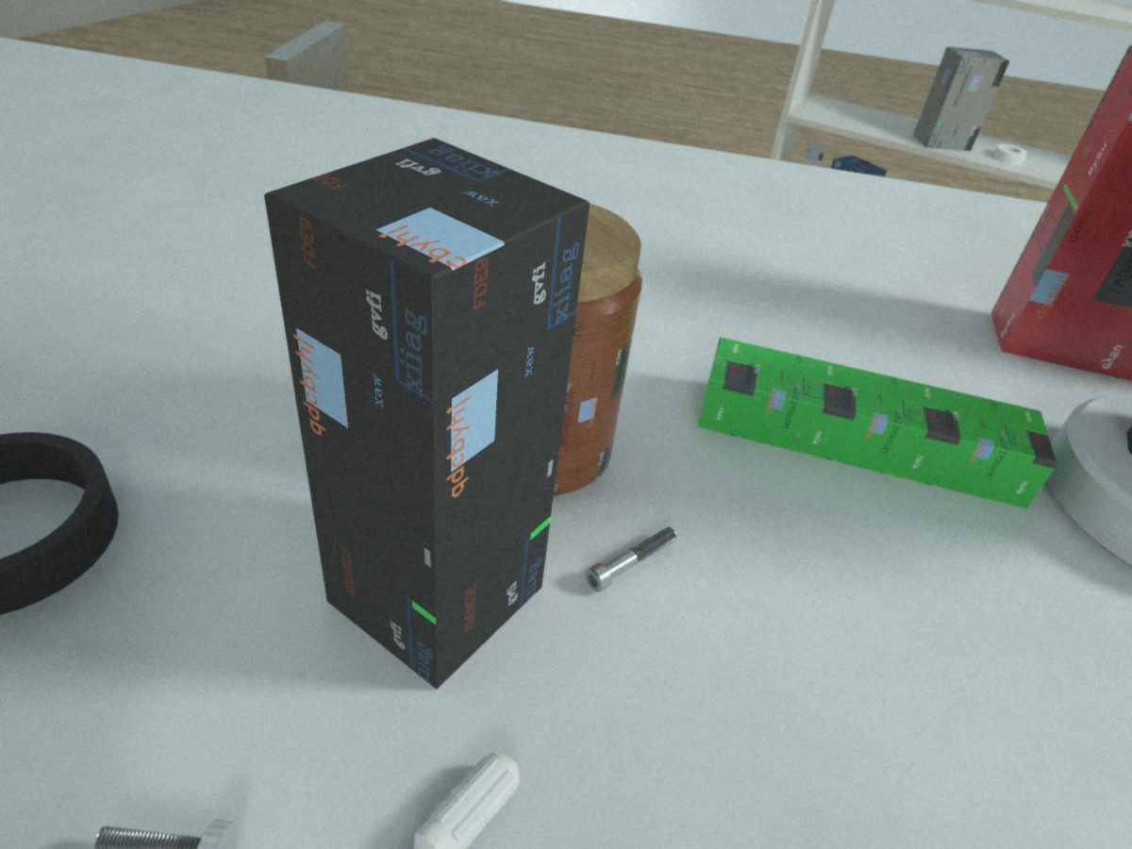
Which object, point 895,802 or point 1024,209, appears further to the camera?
point 1024,209

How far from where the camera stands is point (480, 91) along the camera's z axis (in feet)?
10.21

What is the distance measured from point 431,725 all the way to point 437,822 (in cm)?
4.6

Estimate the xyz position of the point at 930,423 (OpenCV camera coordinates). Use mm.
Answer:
(201, -1, 435)

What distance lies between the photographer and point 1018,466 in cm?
42.7

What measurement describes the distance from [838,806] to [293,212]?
0.935ft

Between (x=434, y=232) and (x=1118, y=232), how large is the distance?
48.4 cm

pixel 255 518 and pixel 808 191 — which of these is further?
pixel 808 191

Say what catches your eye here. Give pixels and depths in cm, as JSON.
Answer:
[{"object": "box", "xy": [429, 386], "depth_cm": 22.3}]

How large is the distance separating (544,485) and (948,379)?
35.1cm

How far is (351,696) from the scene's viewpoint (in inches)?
12.48

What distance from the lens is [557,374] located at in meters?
0.28

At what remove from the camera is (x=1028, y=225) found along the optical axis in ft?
2.47

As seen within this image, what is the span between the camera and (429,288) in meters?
0.20

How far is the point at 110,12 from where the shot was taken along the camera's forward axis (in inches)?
131.78

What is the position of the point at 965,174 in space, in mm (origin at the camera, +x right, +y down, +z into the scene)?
(1486, -932, 2940)

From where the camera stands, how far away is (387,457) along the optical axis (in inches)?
10.11

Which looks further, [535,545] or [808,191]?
[808,191]
